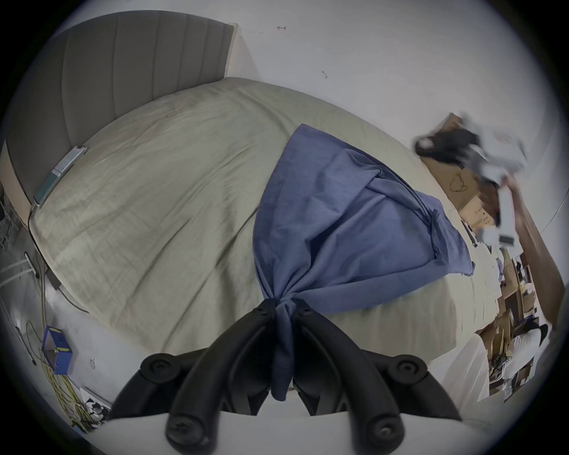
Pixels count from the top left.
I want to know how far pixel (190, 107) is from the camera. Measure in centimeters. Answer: 31.5 cm
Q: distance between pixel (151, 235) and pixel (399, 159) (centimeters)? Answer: 81.9 cm
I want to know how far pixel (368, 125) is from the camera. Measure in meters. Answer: 0.776 m
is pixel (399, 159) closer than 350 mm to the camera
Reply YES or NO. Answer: NO
